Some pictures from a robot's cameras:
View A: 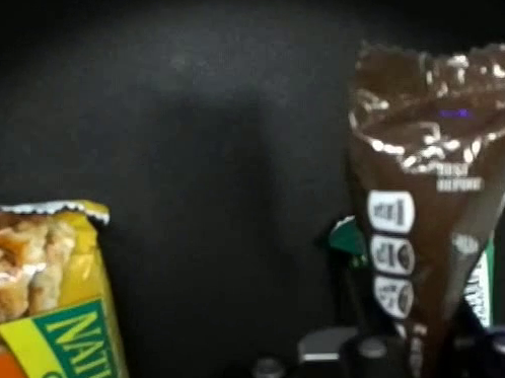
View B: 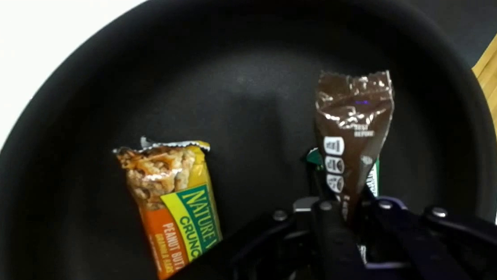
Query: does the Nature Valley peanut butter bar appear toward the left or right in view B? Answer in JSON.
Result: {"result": "right"}
